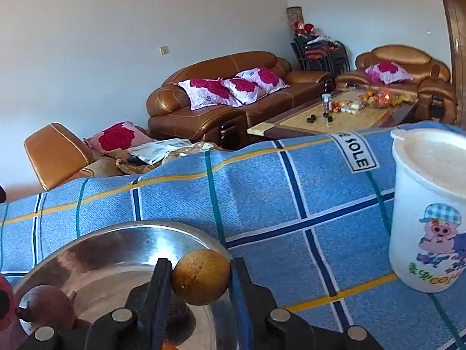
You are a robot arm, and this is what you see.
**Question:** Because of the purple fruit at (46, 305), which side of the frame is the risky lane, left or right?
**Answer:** left

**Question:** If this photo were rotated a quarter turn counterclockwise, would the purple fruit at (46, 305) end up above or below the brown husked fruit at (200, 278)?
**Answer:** below

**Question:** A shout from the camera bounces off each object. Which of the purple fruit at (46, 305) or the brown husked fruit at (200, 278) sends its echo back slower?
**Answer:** the purple fruit

